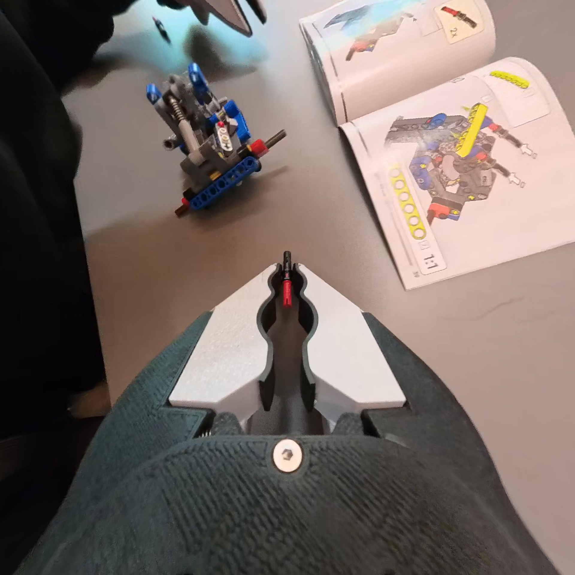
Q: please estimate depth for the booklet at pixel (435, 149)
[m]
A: 0.14 m
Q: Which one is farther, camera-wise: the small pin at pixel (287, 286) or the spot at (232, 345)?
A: the small pin at pixel (287, 286)
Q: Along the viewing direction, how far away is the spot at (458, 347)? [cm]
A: 12 cm
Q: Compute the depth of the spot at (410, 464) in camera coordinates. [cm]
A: 5 cm
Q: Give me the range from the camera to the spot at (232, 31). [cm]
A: 25 cm
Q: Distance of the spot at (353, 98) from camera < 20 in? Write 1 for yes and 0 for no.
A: 1
